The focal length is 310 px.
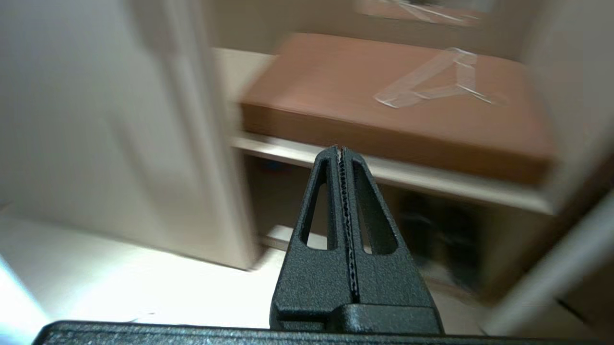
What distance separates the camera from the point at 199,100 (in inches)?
21.27

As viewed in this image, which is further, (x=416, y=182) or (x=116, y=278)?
(x=116, y=278)

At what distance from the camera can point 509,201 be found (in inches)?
23.72

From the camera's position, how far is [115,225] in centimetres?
96.0

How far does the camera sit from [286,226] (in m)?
0.995

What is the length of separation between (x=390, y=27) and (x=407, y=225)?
594 millimetres

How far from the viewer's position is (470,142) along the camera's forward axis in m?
0.601

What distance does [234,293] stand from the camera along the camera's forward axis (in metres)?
0.904

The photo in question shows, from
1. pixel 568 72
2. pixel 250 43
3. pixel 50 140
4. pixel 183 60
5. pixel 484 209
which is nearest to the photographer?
pixel 183 60

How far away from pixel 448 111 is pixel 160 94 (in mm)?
579

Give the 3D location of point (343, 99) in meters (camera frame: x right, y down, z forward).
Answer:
(0.084, -0.165, 0.692)

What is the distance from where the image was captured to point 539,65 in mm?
714

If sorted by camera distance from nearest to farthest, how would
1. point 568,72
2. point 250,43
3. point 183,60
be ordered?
point 183,60 → point 568,72 → point 250,43

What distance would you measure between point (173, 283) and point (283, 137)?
0.573 m

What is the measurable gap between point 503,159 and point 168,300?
3.045 ft

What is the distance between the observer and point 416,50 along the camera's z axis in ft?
2.816

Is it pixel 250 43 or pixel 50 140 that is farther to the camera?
pixel 250 43

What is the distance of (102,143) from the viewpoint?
691 mm

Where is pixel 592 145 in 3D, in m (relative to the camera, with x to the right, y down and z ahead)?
(0.466, -0.044, 0.490)

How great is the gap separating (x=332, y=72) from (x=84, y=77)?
1.715ft

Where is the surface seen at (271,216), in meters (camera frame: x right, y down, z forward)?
(-0.114, 0.143, 1.027)

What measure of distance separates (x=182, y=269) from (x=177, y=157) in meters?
0.457

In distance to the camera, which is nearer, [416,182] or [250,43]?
[416,182]
